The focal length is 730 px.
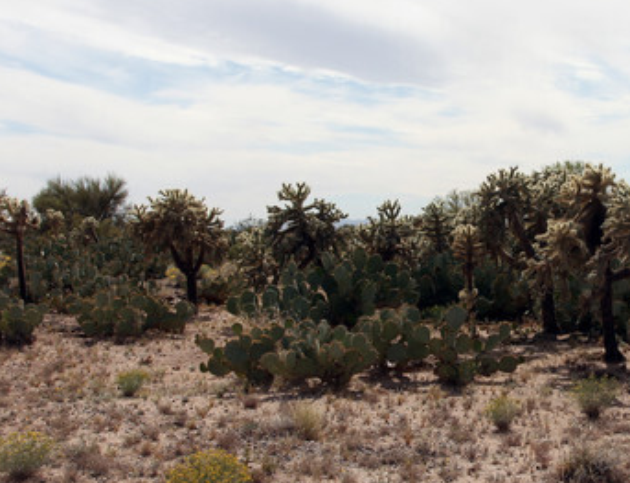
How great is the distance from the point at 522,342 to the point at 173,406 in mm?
9609

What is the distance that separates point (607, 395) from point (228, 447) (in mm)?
6055

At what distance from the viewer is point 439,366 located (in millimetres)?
14262

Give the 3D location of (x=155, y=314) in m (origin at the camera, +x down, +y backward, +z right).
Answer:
(1.88, -20.46, -4.00)

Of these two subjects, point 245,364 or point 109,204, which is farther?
point 109,204

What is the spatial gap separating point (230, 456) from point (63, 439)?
313cm

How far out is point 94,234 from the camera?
3648 cm

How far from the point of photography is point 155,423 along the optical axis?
470 inches

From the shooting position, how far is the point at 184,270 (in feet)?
86.4

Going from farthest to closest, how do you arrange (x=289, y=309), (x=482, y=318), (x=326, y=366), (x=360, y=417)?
(x=482, y=318), (x=289, y=309), (x=326, y=366), (x=360, y=417)

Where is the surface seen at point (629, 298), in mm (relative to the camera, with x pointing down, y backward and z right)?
(1512, -17855, 8047)

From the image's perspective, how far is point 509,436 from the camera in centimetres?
1059

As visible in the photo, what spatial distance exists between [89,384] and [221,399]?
2.90 m

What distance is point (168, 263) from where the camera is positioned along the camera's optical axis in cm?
3521

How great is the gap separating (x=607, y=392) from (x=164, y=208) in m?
16.3

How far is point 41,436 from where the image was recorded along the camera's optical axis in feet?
34.2

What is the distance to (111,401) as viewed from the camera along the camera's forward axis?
13.5 meters

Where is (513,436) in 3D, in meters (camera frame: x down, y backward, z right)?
(2.84, -10.55, 2.91)

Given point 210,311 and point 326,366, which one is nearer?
point 326,366

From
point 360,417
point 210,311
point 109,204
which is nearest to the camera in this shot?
point 360,417

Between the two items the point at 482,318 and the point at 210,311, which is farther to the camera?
the point at 210,311

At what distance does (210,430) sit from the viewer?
11432mm

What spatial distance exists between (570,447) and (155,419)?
6.34 metres
